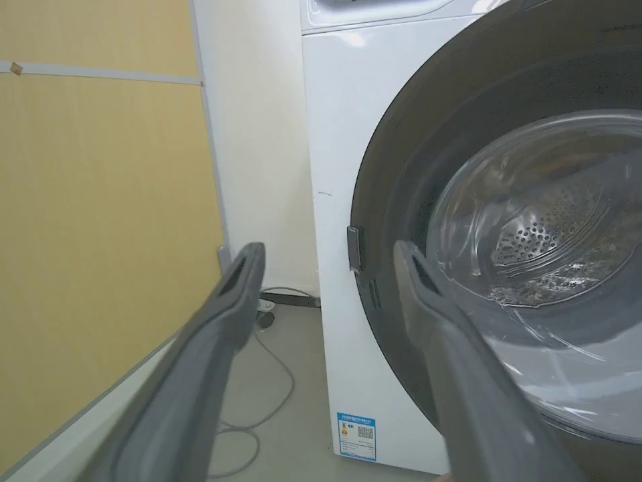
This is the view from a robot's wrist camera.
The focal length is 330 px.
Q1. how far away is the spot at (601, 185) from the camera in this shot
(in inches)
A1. 14.6 in

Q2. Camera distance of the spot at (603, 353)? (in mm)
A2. 414 mm

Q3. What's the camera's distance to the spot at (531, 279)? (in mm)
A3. 442 mm

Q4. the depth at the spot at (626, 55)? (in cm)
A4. 26.6 cm

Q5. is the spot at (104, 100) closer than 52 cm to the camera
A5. no

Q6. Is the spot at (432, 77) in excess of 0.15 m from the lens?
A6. yes

